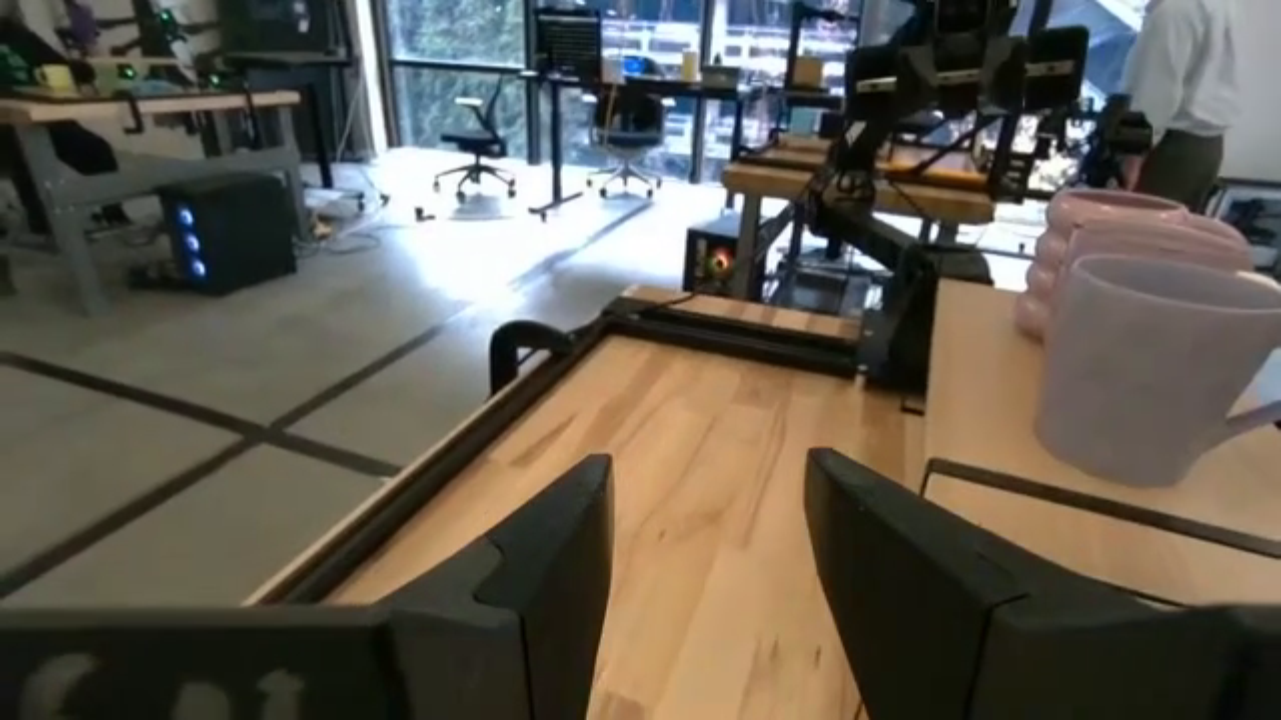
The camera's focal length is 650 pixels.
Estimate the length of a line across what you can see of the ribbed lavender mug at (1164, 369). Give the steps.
Actual span ~ 12.1 cm
Edges: (1149, 485), (1178, 263)
Span in the image = sqrt((1178 - 1149)**2 + (485 - 263)**2) = 224 px
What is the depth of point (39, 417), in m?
1.973
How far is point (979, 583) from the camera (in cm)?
6.2
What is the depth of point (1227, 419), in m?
0.319
